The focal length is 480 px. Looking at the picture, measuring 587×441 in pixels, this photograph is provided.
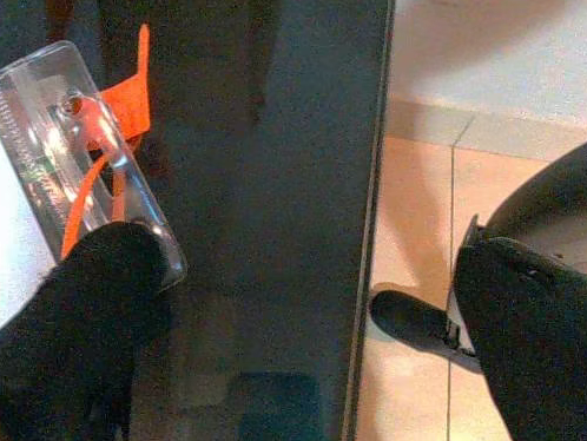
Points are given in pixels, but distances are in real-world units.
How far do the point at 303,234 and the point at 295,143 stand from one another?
0.026m

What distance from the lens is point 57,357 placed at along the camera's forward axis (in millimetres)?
64

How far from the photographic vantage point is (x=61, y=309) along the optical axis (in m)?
0.068

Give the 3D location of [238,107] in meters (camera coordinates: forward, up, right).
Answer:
(0.132, 0.031, -0.015)

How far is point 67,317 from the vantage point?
68 millimetres

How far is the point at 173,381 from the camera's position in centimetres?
10.4

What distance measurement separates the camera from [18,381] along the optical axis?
0.192ft

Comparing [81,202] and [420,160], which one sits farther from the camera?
[420,160]

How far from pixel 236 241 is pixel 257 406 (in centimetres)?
3.8

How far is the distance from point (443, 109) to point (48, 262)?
28.50 inches

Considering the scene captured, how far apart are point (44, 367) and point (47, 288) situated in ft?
0.046

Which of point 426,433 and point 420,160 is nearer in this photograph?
point 426,433

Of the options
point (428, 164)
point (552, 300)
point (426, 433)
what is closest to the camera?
point (552, 300)

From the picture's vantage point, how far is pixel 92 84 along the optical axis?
0.118 metres

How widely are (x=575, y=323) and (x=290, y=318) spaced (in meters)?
0.058

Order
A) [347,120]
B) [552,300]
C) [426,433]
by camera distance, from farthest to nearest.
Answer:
[426,433] > [347,120] > [552,300]

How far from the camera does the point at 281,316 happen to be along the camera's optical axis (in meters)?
0.112

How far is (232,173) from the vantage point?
0.405 feet

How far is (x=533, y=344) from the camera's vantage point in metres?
0.076

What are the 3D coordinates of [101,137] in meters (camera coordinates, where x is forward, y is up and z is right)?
(0.116, 0.020, -0.047)

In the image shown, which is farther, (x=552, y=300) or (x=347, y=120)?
(x=347, y=120)

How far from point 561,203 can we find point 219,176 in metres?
0.297

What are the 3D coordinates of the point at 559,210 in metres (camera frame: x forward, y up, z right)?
(0.342, 0.007, 0.184)
